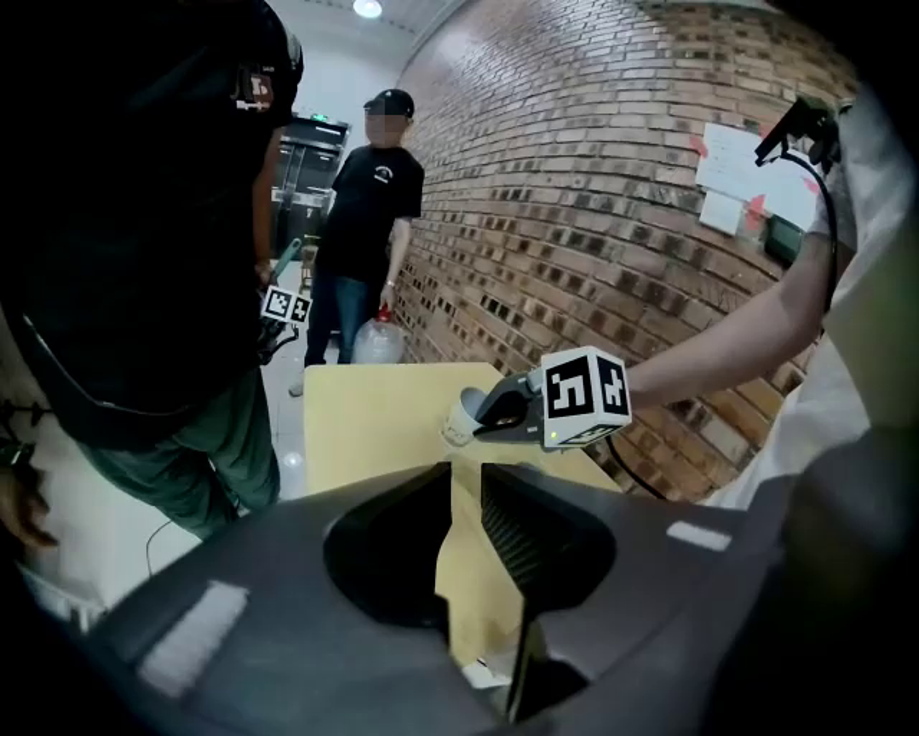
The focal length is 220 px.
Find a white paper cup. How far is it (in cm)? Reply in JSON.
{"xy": [457, 427], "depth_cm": 31.9}
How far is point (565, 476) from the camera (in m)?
0.434
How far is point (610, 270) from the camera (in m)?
0.473
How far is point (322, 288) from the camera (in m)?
0.955
